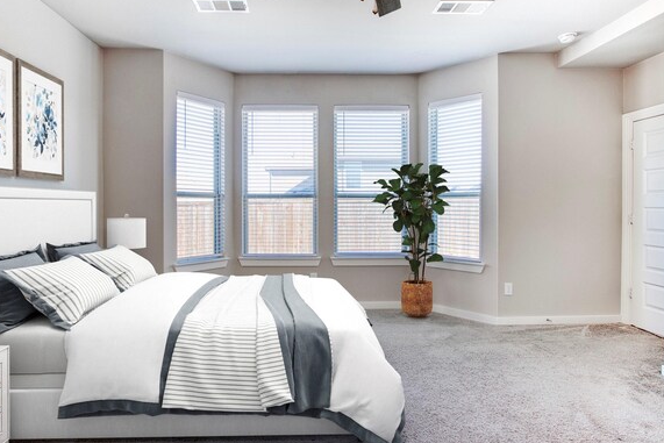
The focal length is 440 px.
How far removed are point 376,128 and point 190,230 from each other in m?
2.40

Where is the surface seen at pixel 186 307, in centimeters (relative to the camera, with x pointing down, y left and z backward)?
(46, 78, -233)

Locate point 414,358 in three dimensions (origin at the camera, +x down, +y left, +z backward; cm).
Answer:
(108, -65, -348)

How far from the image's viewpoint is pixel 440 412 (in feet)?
8.46

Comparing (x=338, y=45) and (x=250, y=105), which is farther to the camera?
(x=250, y=105)

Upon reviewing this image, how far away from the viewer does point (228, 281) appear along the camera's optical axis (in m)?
3.21

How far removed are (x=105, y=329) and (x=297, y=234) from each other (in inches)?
122

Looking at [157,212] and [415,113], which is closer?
[157,212]

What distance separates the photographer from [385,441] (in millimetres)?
2094

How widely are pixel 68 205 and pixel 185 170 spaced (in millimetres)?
1377

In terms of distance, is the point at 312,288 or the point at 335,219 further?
the point at 335,219

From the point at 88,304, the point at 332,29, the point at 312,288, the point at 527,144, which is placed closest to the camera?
the point at 88,304

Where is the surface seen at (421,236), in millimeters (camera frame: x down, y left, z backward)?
(157, -939, -4608)

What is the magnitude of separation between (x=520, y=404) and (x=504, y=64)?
10.7 feet

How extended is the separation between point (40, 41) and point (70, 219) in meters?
1.34

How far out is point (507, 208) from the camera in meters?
4.46

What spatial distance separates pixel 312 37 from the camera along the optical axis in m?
3.89

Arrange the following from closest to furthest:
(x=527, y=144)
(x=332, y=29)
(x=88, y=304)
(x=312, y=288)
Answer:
(x=88, y=304), (x=312, y=288), (x=332, y=29), (x=527, y=144)

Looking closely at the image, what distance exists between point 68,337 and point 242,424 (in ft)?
3.11

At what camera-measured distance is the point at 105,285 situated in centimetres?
252

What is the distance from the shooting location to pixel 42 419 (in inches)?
82.7

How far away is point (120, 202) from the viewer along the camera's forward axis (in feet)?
13.8

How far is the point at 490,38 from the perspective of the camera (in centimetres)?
400
